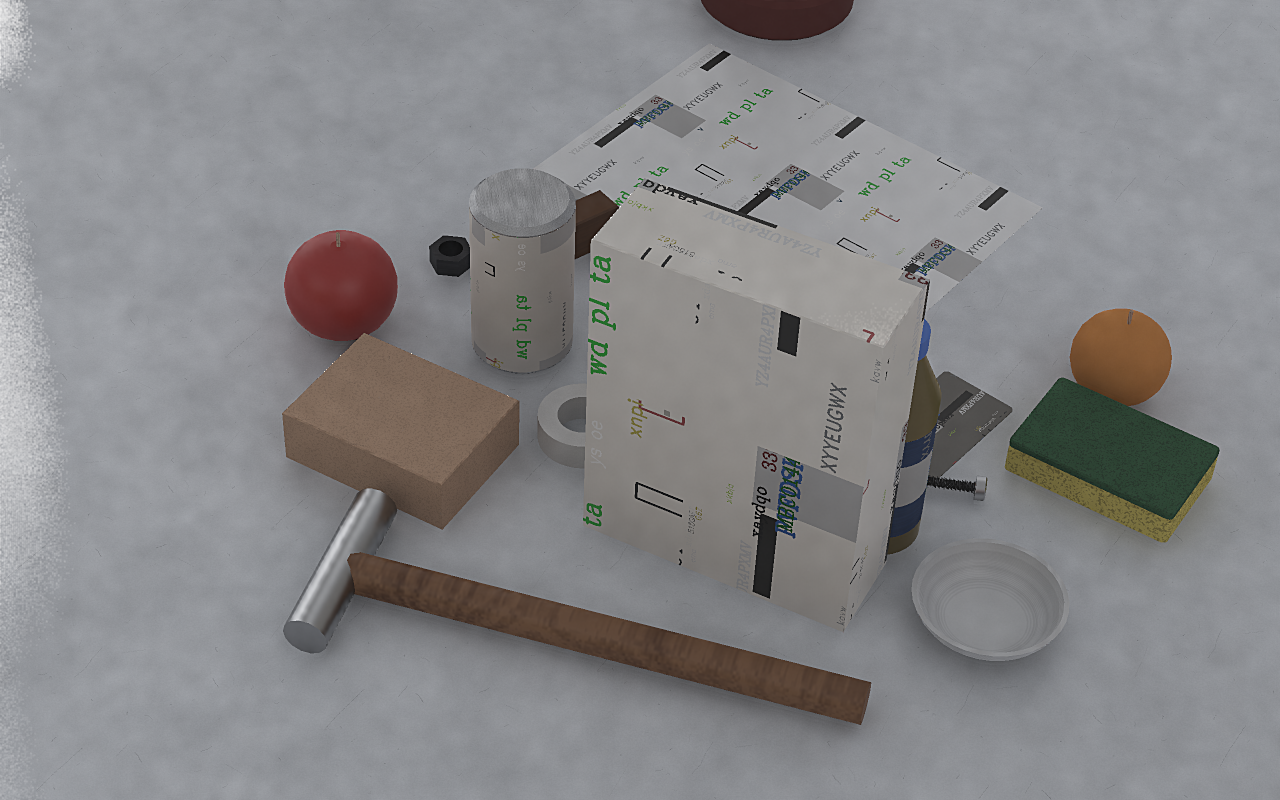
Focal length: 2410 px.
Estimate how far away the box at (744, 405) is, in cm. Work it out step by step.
Physical size ≈ 18.8 cm
Edges: (588, 350), (901, 461)
Size in the image = √((901 - 588)² + (461 - 350)²) = 332 px
Depth = focal length · physical size / size in the image = 2410 · 18.8 / 332 = 136.5 cm
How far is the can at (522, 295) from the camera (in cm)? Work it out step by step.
Physical size ≈ 13.3 cm
Edges: (522, 168), (522, 373)
Size in the image = 373 - 168 = 205 px
Depth = focal length · physical size / size in the image = 2410 · 13.3 / 205 = 156.4 cm
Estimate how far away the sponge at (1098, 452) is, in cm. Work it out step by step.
Physical size ≈ 11.5 cm
Edges: (1026, 418), (1197, 498)
Size in the image = √((1197 - 1026)² + (498 - 418)²) = 189 px
Depth = focal length · physical size / size in the image = 2410 · 11.5 / 189 = 146.6 cm
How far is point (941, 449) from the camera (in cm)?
151.4
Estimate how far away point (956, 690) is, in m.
1.374
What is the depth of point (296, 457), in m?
1.483
